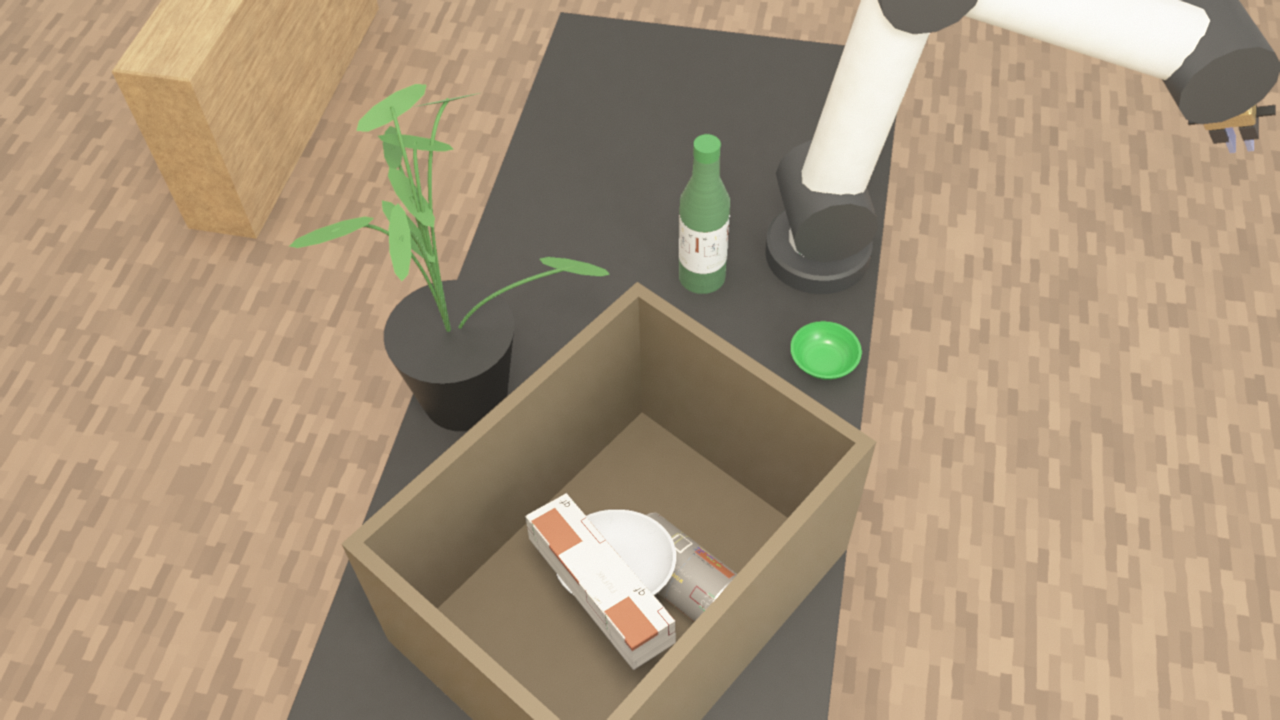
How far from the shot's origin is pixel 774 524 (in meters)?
1.290

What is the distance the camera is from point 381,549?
42.42 inches

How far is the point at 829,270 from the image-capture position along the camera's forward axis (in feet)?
4.797

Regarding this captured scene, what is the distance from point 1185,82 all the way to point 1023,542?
1014 millimetres

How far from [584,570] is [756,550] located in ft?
0.798

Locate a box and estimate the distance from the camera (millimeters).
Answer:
[601, 581], 1099 millimeters

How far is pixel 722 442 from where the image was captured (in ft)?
4.220

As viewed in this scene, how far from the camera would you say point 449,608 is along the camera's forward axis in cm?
123.9

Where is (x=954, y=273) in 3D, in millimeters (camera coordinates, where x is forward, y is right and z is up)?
(2374, 639, 176)

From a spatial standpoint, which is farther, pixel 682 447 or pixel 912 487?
pixel 912 487

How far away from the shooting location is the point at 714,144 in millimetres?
1319

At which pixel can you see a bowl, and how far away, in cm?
(825, 350), 142.8 cm

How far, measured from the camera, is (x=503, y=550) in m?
1.278

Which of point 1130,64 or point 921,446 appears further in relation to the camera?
point 921,446

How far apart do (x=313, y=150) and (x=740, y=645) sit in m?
1.866

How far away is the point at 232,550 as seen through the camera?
2036 mm

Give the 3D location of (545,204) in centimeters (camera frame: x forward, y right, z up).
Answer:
(158.6, -12.8, 21.1)

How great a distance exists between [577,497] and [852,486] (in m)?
0.337

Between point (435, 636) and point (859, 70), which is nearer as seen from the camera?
point (435, 636)
